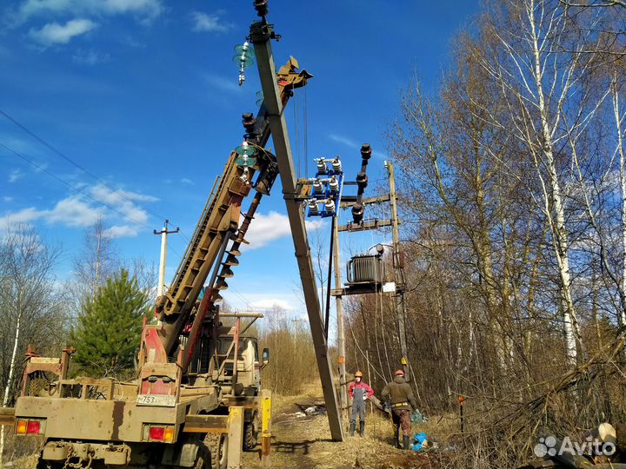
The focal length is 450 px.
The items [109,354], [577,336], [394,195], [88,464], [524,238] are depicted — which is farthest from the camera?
[109,354]

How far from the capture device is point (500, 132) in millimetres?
12109

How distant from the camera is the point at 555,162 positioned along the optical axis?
9.61 m

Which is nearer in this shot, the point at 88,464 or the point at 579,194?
the point at 88,464

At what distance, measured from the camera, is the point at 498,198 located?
12.8m

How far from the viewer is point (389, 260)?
16.6 metres

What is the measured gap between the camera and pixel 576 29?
27.6 ft

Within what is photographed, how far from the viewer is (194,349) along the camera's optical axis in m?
9.97

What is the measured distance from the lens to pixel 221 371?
9.85 m

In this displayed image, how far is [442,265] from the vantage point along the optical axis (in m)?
13.6

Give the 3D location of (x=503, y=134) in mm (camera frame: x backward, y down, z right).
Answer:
(-12078, -2666, 5067)

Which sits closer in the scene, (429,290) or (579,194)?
(579,194)

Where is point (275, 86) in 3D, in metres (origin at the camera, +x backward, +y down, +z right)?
(-6.10, -1.99, -0.51)

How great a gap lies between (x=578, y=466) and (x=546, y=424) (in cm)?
86

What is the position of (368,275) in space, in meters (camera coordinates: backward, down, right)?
(-13.45, 1.22, 1.63)

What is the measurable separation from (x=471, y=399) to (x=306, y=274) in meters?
3.60

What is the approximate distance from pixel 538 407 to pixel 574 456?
0.77 meters

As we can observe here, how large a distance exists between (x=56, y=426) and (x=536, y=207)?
9.58 metres

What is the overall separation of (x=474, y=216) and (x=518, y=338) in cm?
576

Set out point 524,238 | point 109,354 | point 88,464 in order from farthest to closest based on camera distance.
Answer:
1. point 109,354
2. point 524,238
3. point 88,464

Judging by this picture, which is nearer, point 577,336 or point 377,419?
point 577,336

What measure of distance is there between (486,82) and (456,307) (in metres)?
6.33

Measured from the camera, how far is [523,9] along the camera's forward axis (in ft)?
35.7
